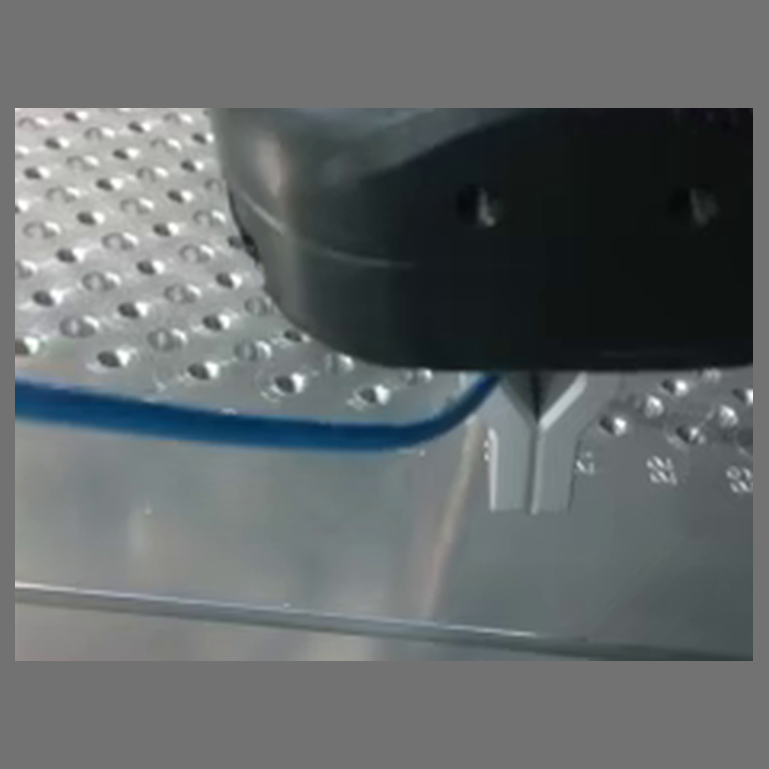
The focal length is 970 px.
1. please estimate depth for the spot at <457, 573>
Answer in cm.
Approx. 19.1 cm.
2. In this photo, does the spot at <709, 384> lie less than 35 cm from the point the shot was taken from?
Yep.
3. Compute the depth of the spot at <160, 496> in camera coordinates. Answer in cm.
Approx. 19.7 cm.
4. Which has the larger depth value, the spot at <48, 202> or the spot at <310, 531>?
The spot at <48, 202>.
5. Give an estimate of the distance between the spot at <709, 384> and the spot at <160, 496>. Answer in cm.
Approx. 14.6 cm.
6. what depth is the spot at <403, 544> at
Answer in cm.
Approx. 19.5 cm.
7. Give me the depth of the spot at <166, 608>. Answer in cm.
Approx. 17.6 cm.
